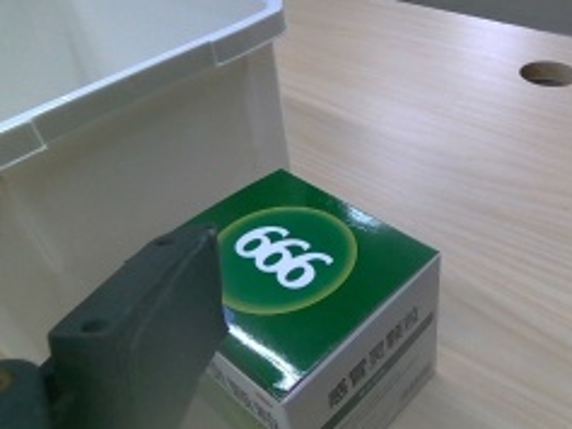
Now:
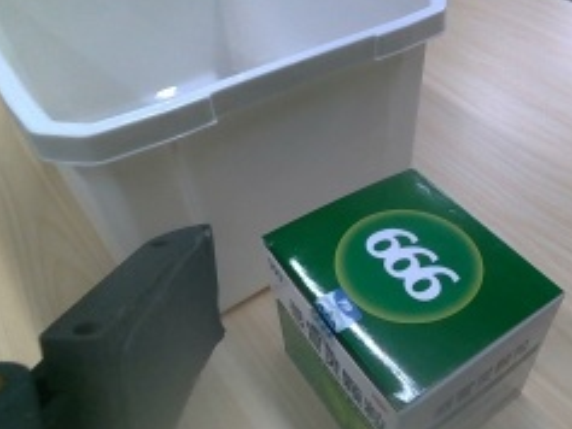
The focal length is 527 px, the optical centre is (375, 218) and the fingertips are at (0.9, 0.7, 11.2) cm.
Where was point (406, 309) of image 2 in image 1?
[281, 300]
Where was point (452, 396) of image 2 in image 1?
[344, 378]
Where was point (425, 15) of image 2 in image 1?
[262, 17]
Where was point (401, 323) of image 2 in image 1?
[276, 314]
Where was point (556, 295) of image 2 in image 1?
[431, 257]
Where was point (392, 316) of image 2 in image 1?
[266, 310]
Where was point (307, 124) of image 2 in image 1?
[158, 141]
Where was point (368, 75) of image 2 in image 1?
[216, 86]
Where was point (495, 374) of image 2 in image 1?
[390, 350]
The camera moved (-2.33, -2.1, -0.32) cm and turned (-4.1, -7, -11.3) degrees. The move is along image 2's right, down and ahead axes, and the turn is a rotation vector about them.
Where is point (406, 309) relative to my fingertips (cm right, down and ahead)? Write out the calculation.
Same point in image 1: (281, 300)
Lens distortion: small
Corrected for the turn = (281, 300) rotated by (4.1, 7, 11.3) degrees = (336, 248)
Disparity in x = 336 - 406 = -70 px
Pixels from centre = 336 - 375 = -39 px
Depth = (focal length × move right - pixels from centre × move ahead) / disparity = (527 × (-2.33) - (-39) × (-0.32)) / (-70) = (-1227.91 - 12.48) / (-70) = -1240.39 / (-70) = 17.7 cm
Right of the camera = (x - centre x) × depth / focal length = (406 - 375) × 17.7 / 527 = 1.0 cm
Down from the camera = (y - centre y) × depth / focal length = (309 - 218) × 17.7 / 527 = 3.1 cm
Offset = (right, down, depth) - fingertips = (1.0, 3.1, 17.7) - (0.9, 0.7, 11.2) = (0.1, 2.4, 6.5) cm
Between the fingers? no
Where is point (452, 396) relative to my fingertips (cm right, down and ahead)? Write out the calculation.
Same point in image 1: (344, 378)
Lens distortion: small
Corrected for the turn = (344, 378) rotated by (4.1, 7, 11.3) degrees = (382, 335)
Disparity in x = 382 - 452 = -70 px
Pixels from centre = 382 - 375 = 7 px
Depth = (focal length × move right - pixels from centre × move ahead) / disparity = (527 × (-2.33) - 7 × (-0.32)) / (-70) = (-1227.91 - (-2.24)) / (-70) = -1225.67 / (-70) = 17.5 cm
Right of the camera = (x - centre x) × depth / focal length = (452 - 375) × 17.5 / 527 = 2.6 cm
Down from the camera = (y - centre y) × depth / focal length = (396 - 218) × 17.5 / 527 = 5.9 cm
Offset = (right, down, depth) - fingertips = (2.6, 5.9, 17.5) - (0.9, 0.7, 11.2) = (1.7, 5.2, 6.3) cm
Between the fingers? no
